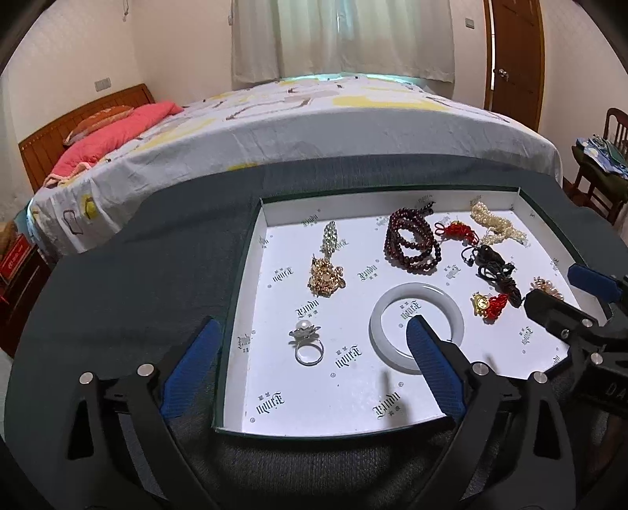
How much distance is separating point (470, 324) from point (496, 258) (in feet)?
0.242

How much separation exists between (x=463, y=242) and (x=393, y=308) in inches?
4.36

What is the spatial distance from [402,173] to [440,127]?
0.169m

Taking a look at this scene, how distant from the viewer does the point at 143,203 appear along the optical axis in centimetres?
41.0

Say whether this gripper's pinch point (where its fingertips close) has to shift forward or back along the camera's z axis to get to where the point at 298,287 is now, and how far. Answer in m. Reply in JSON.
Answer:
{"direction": "forward", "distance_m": 0.063}

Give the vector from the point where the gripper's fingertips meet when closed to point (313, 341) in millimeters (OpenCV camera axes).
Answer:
(0, 26, 28)

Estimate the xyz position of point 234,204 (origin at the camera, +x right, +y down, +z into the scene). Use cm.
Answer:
(-11.3, -6.9, 32.2)

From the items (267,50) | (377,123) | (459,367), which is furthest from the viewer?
(267,50)

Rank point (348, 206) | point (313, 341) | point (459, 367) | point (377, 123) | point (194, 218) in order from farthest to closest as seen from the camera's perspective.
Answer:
1. point (377, 123)
2. point (194, 218)
3. point (348, 206)
4. point (313, 341)
5. point (459, 367)

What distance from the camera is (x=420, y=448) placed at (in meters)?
0.096

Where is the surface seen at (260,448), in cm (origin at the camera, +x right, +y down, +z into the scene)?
(-3.2, 11.6, 10.7)

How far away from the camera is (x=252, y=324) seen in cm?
17.1

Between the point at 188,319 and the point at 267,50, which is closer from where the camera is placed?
the point at 188,319

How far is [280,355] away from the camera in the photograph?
152 mm

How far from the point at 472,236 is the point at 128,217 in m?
0.730

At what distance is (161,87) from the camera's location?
4.454ft

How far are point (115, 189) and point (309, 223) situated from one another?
59.0 cm

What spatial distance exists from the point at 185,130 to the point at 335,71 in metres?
1.330

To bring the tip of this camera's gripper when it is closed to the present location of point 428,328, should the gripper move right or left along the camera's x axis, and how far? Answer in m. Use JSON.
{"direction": "right", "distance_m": 0.049}

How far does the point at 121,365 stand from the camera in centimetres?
14.4

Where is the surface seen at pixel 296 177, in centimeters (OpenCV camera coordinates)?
(-2.8, -11.8, 36.5)

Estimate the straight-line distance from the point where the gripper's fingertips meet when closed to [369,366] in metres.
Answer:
0.053

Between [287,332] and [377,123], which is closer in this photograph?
[287,332]

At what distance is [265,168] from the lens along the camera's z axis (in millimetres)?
405

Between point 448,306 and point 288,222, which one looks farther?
point 288,222

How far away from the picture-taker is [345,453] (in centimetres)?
10.2

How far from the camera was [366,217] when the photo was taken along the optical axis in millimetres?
250
